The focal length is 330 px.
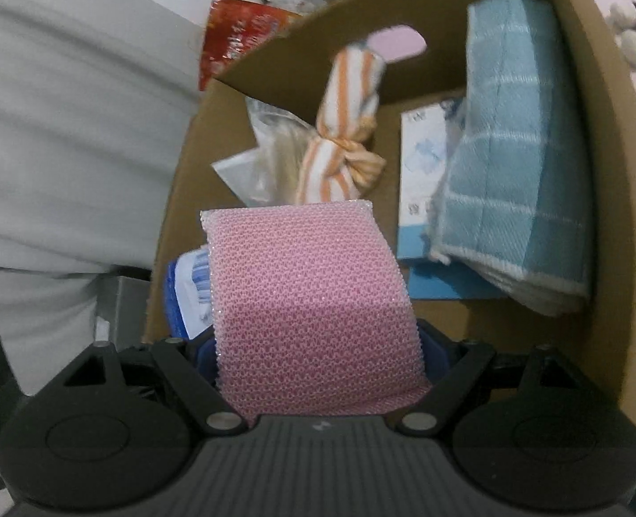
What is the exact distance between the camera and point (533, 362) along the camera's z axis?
0.247ft

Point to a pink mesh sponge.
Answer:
(313, 304)

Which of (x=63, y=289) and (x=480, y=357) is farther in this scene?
(x=63, y=289)

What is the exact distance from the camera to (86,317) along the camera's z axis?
994mm

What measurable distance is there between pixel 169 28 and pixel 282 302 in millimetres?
1308

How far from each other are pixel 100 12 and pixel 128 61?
275 millimetres

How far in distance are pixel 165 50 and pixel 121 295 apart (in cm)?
95.4

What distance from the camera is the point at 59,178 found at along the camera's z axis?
85.5 centimetres

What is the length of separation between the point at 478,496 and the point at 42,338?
51.94 inches

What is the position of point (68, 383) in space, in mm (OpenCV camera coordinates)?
(-66, 34, 65)

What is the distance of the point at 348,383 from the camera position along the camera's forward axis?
109mm

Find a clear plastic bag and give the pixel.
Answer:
(264,166)

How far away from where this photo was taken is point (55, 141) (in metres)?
0.837

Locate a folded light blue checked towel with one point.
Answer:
[513,162]

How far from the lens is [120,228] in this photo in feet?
3.355

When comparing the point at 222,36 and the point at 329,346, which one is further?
the point at 222,36

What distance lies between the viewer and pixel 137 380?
77 millimetres

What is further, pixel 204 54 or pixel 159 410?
pixel 204 54

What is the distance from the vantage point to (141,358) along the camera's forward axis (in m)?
0.079

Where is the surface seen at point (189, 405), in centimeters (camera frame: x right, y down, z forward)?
(-2.8, 3.2, 6.3)
